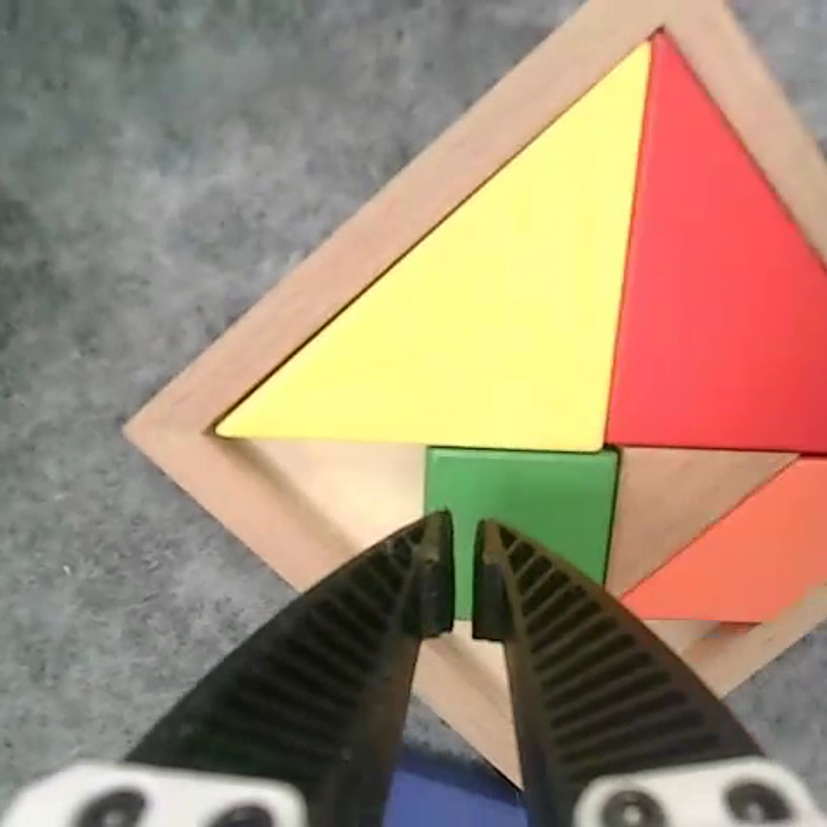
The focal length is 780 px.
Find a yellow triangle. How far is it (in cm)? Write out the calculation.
Position in the image: (478, 343)
Opposite edges: (430, 235), (603, 428)
Span in pixels = sqrt((603 - 430)^2 + (428 - 235)^2) = 259 px
True span ≈ 4.6 cm
Depth = focal length * true span / span in pixels = 780 * 4.6 / 259 = 13.9 cm
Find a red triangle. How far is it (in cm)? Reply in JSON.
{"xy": [746, 352], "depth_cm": 13.9}
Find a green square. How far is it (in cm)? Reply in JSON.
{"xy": [552, 495], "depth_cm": 14.3}
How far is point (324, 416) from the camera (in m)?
0.136
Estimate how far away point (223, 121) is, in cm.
13.2
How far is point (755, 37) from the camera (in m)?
0.135
